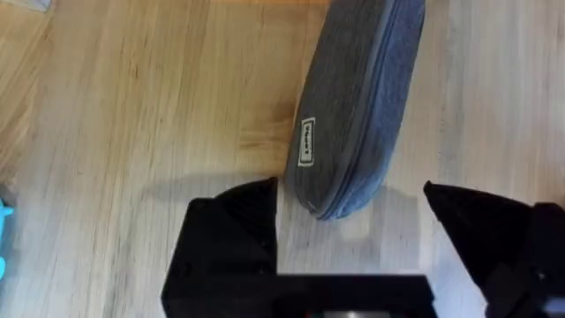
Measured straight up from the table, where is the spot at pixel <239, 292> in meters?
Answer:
Roughly 0.209 m
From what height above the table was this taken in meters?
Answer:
Roughly 0.288 m
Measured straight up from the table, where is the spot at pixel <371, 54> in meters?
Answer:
Roughly 0.096 m
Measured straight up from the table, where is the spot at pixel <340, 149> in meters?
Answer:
Roughly 0.092 m
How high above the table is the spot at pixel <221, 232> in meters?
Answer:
Roughly 0.185 m
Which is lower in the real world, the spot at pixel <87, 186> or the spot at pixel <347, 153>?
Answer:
The spot at pixel <87, 186>
